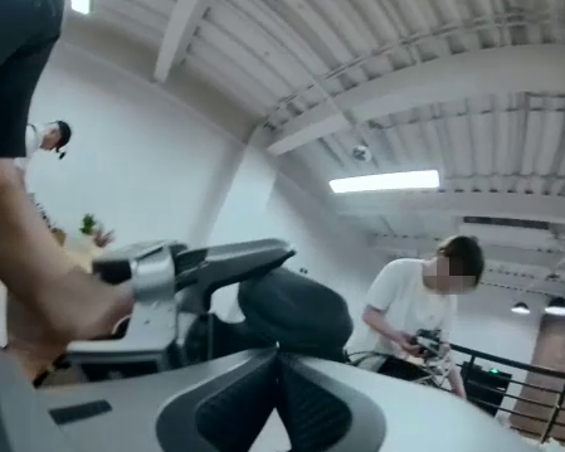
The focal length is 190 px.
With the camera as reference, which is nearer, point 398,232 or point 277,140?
point 277,140

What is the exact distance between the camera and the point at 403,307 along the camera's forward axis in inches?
30.07

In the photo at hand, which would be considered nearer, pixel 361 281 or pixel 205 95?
pixel 205 95

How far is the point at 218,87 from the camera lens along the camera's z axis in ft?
6.886

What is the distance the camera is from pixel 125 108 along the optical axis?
1.645 metres

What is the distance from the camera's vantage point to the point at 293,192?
3217mm

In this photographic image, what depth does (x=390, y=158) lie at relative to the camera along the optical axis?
2.295 metres

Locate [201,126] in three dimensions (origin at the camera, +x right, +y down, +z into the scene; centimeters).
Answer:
(-102.0, -130.5, 222.7)

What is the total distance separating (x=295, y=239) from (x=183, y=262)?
10.228 ft

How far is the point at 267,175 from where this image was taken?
2.545 m

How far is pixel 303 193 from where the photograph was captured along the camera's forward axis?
3.353 m

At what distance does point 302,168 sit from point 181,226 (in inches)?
84.63

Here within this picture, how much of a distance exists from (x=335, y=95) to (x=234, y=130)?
4.405ft

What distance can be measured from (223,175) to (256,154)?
51.1 centimetres

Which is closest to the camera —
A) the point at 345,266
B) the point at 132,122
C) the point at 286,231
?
the point at 132,122

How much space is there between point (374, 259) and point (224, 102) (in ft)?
16.519

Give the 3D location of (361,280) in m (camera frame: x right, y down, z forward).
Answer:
(2.100, 1.389, 4.632)

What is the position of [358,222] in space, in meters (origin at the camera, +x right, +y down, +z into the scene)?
(1.822, -0.115, 4.424)

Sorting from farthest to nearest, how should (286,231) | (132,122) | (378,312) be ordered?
(286,231) → (132,122) → (378,312)

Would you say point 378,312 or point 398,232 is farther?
point 398,232

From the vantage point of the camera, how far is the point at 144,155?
1831 mm

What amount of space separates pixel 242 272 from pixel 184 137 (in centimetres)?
254.6

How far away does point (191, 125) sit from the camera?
214.5cm
